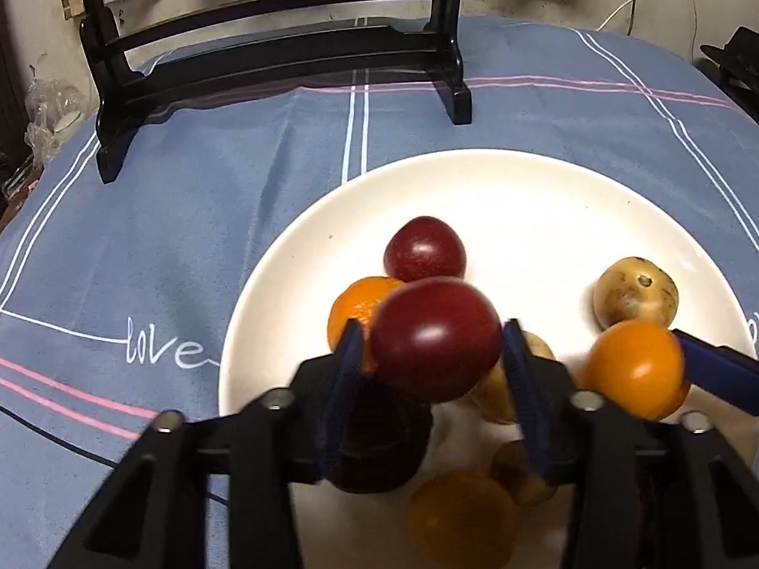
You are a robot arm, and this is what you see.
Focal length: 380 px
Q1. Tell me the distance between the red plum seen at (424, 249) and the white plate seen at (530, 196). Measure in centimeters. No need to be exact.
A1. Approximately 9 cm

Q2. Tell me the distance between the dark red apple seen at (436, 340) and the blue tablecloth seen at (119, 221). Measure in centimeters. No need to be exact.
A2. Approximately 27 cm

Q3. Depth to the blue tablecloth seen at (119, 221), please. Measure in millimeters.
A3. Approximately 222 mm

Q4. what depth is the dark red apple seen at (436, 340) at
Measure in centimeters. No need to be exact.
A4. Approximately 9 cm

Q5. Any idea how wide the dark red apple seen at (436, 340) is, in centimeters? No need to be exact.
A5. Approximately 4 cm

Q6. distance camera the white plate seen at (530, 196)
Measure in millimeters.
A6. Approximately 226 mm

